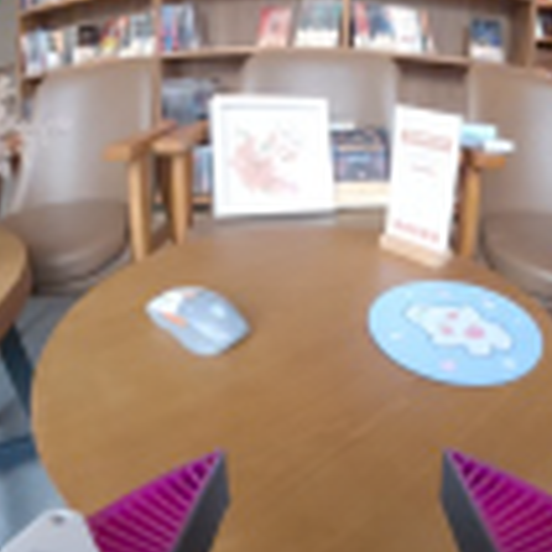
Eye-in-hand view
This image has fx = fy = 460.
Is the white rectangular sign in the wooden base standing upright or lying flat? Standing upright
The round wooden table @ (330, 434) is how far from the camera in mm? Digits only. 360
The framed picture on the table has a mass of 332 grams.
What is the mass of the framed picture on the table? The framed picture has a mass of 332 grams.
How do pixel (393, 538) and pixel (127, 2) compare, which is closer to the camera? pixel (393, 538)
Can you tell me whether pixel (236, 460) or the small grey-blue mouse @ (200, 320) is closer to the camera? pixel (236, 460)
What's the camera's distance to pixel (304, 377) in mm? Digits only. 427
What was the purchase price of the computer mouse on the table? The price of the computer mouse cannot be determined from the photo.
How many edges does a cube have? Twelve edges
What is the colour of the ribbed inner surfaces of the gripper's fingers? Magenta
